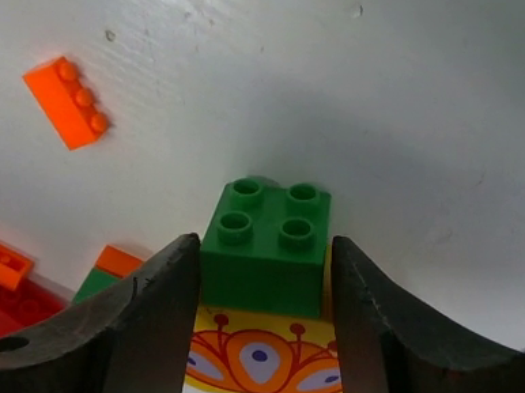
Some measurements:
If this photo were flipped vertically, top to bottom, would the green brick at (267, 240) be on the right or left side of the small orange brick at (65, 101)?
right

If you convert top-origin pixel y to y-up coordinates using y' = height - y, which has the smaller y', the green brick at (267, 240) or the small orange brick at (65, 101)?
the green brick

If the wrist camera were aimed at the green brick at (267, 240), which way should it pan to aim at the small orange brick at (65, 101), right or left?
left

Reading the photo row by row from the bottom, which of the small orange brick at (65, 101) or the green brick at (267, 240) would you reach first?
the green brick

